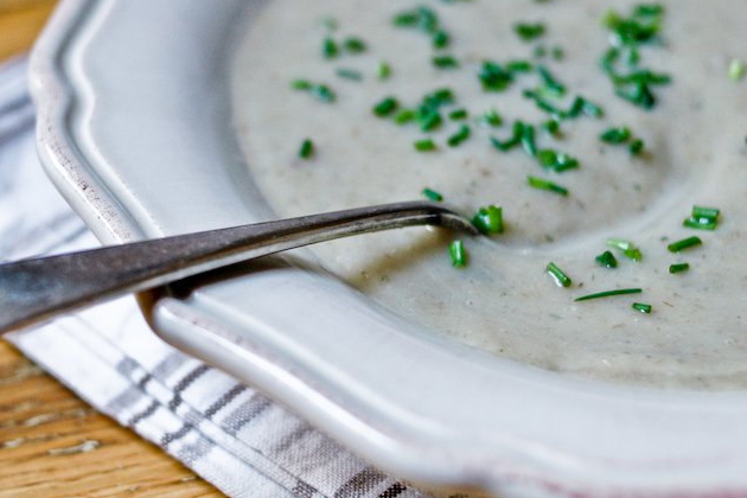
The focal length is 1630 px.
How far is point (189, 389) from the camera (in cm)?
38.8
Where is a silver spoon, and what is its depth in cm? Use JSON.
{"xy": [110, 273], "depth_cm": 32.7}
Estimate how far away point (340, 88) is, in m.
0.45
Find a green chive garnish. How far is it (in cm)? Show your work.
Pixel: (608, 294)
Endpoints: (575, 299), (640, 289)
Apparent size = sqrt((640 - 575)**2 + (299 - 289)**2) = 66 px
True size ~ 1.5 cm
Depth = focal length * true size / apparent size = 1630 * 1.5 / 66 = 37.0 cm
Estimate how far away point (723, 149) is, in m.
0.42
